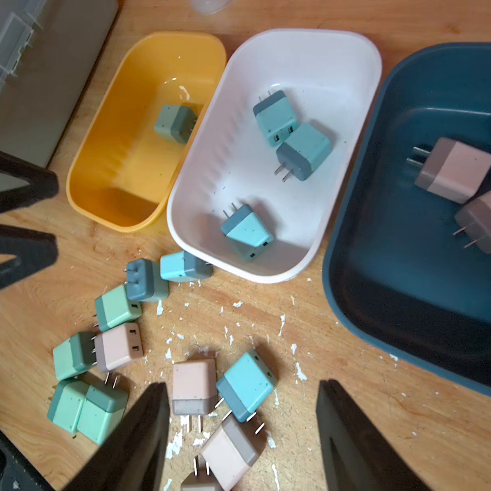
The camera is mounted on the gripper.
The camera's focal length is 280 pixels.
To center the gripper on the pink plug at (194,385), go left or right?
A. left
B. right
A
So how far away from us is the pink plug at (194,385) in this picture?
A. 1082 mm
B. 545 mm
C. 274 mm
C
